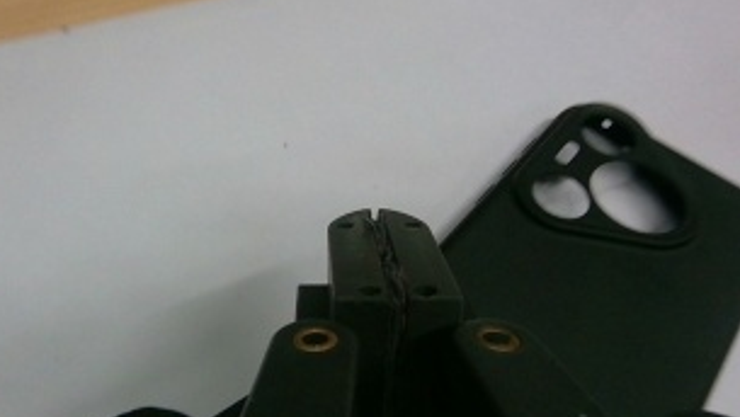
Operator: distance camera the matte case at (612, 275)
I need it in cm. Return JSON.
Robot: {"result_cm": 15}
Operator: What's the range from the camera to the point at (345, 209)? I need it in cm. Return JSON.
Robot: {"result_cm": 16}
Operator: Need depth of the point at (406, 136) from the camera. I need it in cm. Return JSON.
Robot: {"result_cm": 19}
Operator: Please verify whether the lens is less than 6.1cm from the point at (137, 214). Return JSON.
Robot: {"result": false}
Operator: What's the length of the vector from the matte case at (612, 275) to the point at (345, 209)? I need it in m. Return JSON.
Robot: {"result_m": 0.08}
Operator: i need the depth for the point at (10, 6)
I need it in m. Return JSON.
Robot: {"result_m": 0.22}
